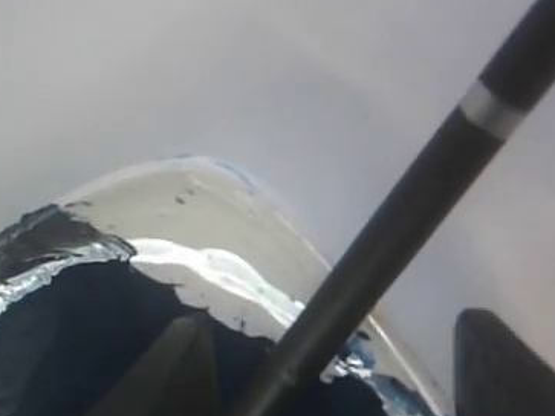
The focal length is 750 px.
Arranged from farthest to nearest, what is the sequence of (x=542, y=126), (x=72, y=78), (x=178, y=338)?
(x=72, y=78)
(x=542, y=126)
(x=178, y=338)

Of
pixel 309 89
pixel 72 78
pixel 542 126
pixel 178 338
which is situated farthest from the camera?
pixel 72 78

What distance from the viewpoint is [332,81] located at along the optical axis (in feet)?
0.56

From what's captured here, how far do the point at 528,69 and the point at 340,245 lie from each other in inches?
2.46

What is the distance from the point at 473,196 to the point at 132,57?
10.0 cm

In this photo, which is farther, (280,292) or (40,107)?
(40,107)

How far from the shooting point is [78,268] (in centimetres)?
21.0

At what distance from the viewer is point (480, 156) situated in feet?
0.51

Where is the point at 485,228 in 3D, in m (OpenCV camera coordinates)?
(0.045, 0.004, 0.161)

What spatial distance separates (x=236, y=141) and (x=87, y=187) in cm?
5.8

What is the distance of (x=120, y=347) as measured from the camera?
209 mm

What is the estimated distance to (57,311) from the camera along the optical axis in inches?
8.62

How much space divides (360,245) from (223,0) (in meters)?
0.07

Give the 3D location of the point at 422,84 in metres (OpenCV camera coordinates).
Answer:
(0.031, -0.027, 0.160)

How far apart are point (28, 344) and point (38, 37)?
9.0 cm

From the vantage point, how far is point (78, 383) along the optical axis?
0.724 ft

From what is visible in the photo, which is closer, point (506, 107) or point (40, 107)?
point (506, 107)

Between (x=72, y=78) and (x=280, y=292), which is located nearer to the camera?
(x=280, y=292)

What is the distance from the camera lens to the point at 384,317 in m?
0.18

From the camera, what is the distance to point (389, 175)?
0.17m

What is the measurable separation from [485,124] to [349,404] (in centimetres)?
7.2

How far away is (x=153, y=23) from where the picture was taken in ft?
0.65

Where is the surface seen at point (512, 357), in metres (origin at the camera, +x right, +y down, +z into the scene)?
(0.031, 0.019, 0.098)
